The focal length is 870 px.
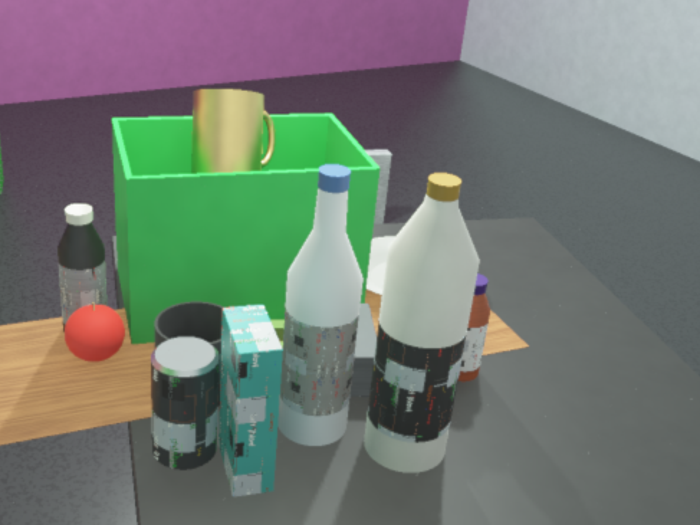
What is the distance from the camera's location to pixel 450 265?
79.9 centimetres

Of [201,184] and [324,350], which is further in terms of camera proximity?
[201,184]

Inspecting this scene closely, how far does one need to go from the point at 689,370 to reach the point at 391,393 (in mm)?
471

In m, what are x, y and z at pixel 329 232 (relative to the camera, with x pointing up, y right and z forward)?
(0.029, -0.019, 0.834)

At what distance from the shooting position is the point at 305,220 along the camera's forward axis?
3.457 ft

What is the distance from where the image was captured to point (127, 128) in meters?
1.13

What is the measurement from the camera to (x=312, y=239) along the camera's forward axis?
0.84m

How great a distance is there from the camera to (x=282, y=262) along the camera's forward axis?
107.2 cm

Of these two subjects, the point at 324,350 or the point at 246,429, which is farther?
the point at 324,350

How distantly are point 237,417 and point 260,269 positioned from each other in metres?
0.29

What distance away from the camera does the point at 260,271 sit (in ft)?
3.50

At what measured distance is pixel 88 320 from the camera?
991mm

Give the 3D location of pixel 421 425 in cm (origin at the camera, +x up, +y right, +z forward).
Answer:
(-16.3, 7.2, 87.7)

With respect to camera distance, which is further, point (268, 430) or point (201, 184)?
point (201, 184)

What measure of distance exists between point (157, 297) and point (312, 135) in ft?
1.09

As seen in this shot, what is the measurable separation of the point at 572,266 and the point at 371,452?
1.892ft

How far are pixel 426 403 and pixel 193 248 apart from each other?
1.125 ft

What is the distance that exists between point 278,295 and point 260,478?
0.30 m

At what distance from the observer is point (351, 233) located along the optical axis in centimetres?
108.3

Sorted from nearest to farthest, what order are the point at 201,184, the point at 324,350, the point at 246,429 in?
1. the point at 246,429
2. the point at 324,350
3. the point at 201,184

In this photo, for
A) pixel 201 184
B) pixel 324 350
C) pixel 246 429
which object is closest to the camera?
pixel 246 429

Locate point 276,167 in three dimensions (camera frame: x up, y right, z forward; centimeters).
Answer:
(13.4, -10.3, 122.2)

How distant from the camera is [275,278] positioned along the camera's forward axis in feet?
3.54
